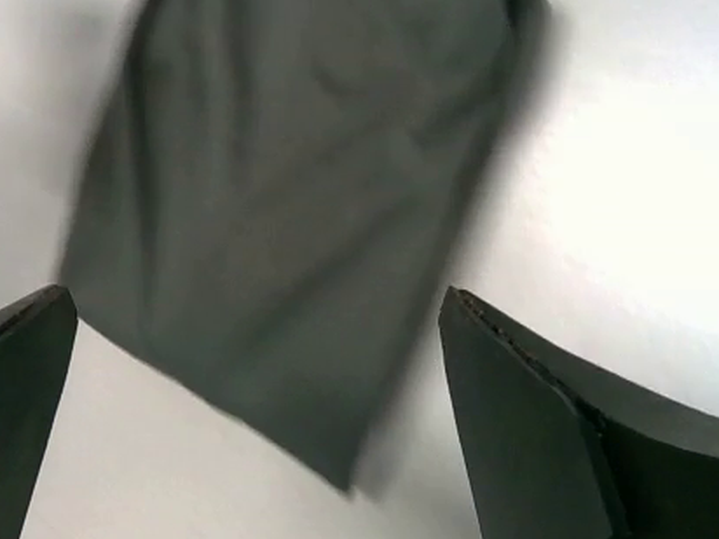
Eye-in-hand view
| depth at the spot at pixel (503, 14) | 245 millimeters |
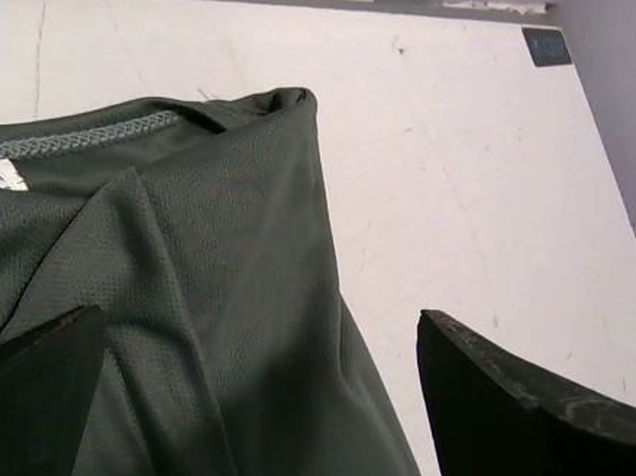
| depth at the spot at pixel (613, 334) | 448 millimeters |
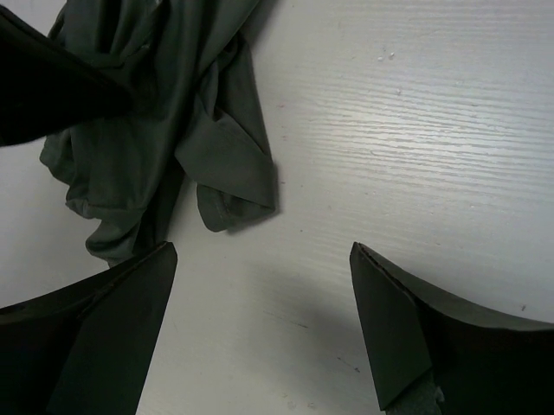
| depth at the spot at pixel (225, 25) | 218 millimeters |
